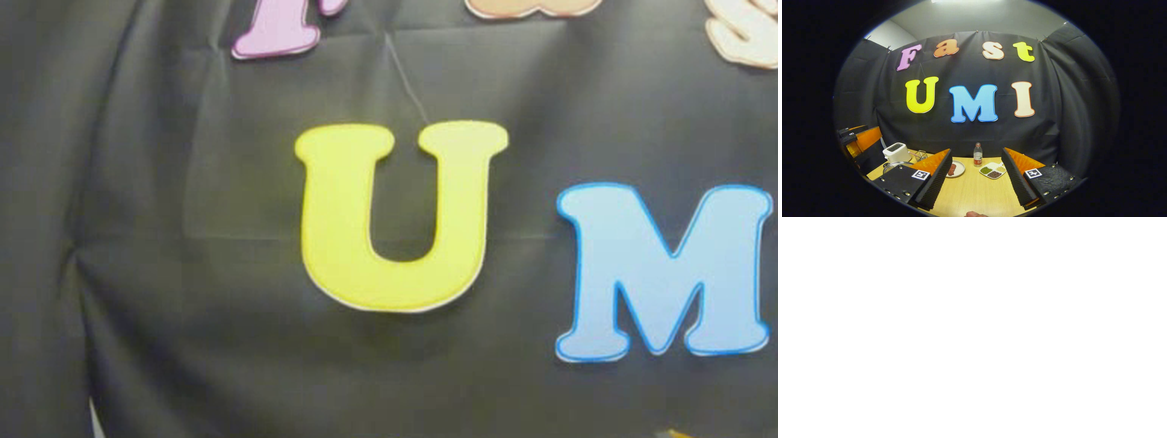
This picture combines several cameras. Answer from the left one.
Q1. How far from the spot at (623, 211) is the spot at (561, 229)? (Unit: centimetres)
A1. ~10.8 centimetres

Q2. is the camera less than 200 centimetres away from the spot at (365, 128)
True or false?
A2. true

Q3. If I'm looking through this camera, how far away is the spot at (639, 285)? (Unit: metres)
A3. ~0.675 metres

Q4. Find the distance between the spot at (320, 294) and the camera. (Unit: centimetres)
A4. ~79.8 centimetres

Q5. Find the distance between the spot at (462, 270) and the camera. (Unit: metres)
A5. ~0.747 metres

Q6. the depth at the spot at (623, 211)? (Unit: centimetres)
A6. ~69.4 centimetres

